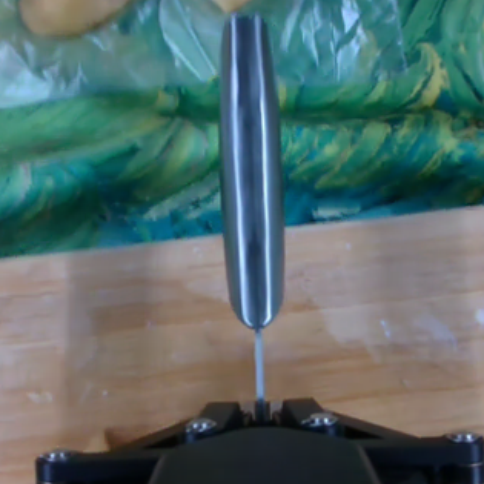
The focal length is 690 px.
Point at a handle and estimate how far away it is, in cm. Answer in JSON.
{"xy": [249, 96], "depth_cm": 16.1}
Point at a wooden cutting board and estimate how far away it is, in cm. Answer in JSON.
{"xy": [478, 318], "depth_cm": 29.8}
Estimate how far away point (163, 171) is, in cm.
33.2
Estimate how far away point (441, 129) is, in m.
0.33
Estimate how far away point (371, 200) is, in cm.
33.1
